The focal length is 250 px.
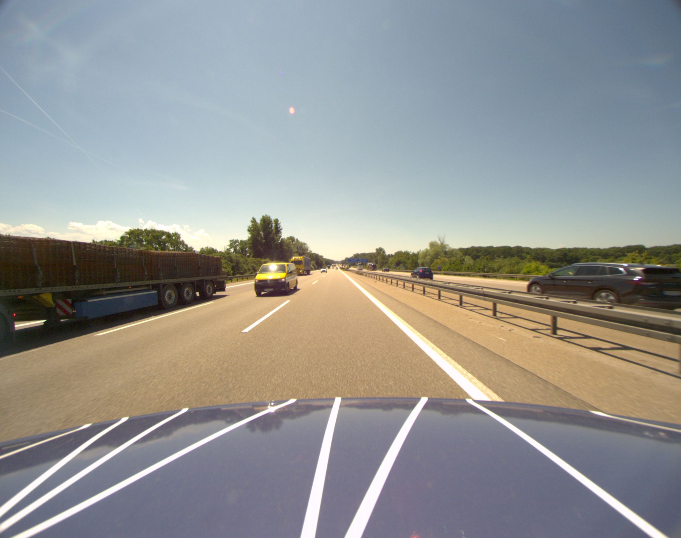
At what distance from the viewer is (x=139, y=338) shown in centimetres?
654

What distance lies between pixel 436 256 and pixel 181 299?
2846 inches

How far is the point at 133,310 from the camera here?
865cm

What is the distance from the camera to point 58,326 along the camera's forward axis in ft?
27.1

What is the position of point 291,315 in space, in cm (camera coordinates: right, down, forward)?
(-168, 162, 877)

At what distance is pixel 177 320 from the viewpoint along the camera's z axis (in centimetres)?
879

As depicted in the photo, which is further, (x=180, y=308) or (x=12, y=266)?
(x=180, y=308)

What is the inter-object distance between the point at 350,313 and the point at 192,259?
8.58m

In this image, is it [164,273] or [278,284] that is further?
[278,284]

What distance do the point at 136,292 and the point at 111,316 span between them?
4.29ft

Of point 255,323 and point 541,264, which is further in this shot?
point 541,264

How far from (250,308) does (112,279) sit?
14.9 ft

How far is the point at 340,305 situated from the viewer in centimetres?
1080

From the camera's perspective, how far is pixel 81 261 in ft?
22.9

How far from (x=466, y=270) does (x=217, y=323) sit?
48.6 meters

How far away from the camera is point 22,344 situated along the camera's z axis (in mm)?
5618

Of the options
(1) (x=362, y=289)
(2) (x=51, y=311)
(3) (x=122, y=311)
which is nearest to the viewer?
(2) (x=51, y=311)

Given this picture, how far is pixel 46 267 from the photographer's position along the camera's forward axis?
609cm

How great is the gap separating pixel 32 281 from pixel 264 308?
249 inches

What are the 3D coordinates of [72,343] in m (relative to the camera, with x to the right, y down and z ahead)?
(-6.64, 1.83, 6.25)

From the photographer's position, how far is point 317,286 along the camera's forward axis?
69.7 ft

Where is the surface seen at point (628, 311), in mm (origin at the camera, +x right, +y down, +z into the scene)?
(8293, 1213, 7369)

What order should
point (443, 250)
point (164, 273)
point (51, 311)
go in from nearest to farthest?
point (51, 311)
point (164, 273)
point (443, 250)
